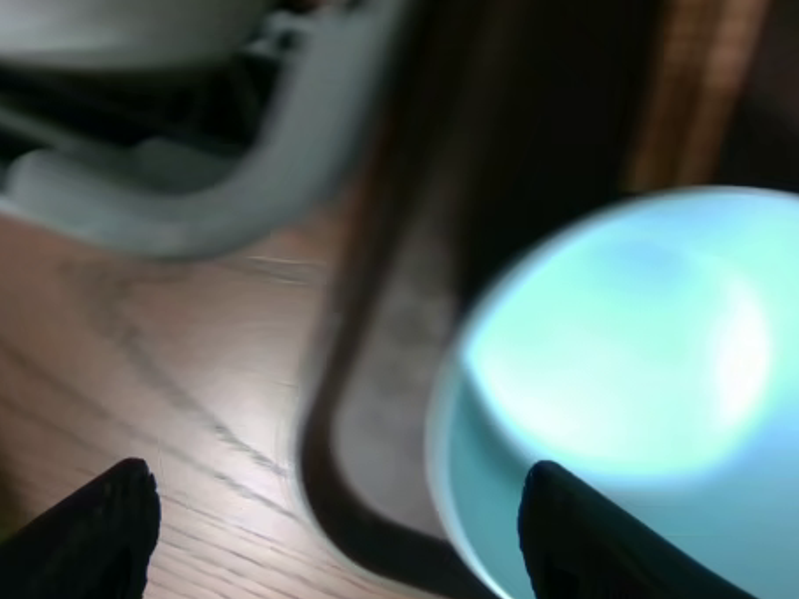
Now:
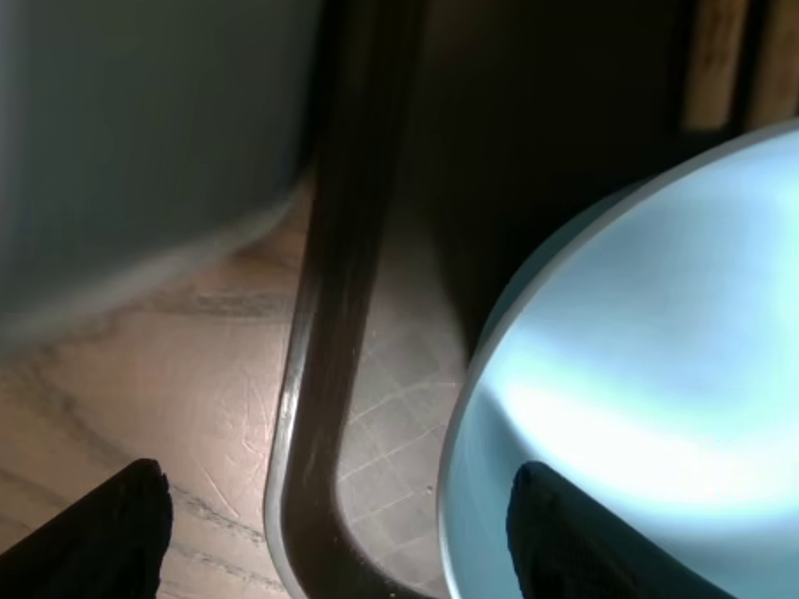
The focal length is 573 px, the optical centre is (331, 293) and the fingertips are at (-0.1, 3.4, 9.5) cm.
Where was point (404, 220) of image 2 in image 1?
[425, 225]
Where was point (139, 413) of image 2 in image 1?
[189, 346]
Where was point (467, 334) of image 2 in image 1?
[455, 319]
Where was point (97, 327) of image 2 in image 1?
[170, 270]
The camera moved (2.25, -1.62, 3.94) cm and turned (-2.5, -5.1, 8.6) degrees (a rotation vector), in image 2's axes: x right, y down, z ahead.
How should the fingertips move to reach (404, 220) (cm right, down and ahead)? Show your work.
Match in image 1: (425, 225)
Lens distortion: small
With the camera's turn undone = (425, 225) rotated by (2.5, 5.1, -8.6) degrees = (465, 181)
Parallax in x = 465 − 404 = 61 px
Pixels from centre = 465 − 331 = 134 px
Depth = (focal length × move right − pixels from centre × move ahead) ÷ parallax = (573 × 2.25 − 134 × 3.94) ÷ 61 = (1289.25 − 527.96) ÷ 61 = 761.29 ÷ 61 = 12.5 cm
Right of the camera = (x − centre x) × depth ÷ focal length = (404 − 331) × 12.5 ÷ 573 = 1.6 cm
Down from the camera = (y − centre y) × depth ÷ focal length = (220 − 293) × 12.5 ÷ 573 = -1.6 cm
From the fingertips = (right, down, depth) − fingertips = (1.6, -1.6, 12.5) − (-0.1, 3.4, 9.5) = (1.7, -5.0, 3.0) cm
Between the fingers? no
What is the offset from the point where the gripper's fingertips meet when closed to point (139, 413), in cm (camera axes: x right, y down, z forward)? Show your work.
Match in image 1: (189, 346)
Lens distortion: small
With the camera's turn undone = (189, 346) rotated by (2.5, 5.1, -8.6) degrees = (250, 337)
Parallax in x = 250 − 139 = 111 px
Pixels from centre = 250 − 331 = -81 px
Depth = (focal length × move right − pixels from centre × move ahead) ÷ parallax = (573 × 2.25 − (-81) × 3.94) ÷ 111 = (1289.25 − (-319.14)) ÷ 111 = 1608.39 ÷ 111 = 14.5 cm
Right of the camera = (x − centre x) × depth ÷ focal length = (139 − 331) × 14.5 ÷ 573 = -4.9 cm
Down from the camera = (y − centre y) × depth ÷ focal length = (413 − 293) × 14.5 ÷ 573 = 3.0 cm
From the fingertips = (right, down, depth) − fingertips = (-4.9, 3.0, 14.5) − (-0.1, 3.4, 9.5) = (-4.8, -0.4, 5.0) cm
Between the fingers? no
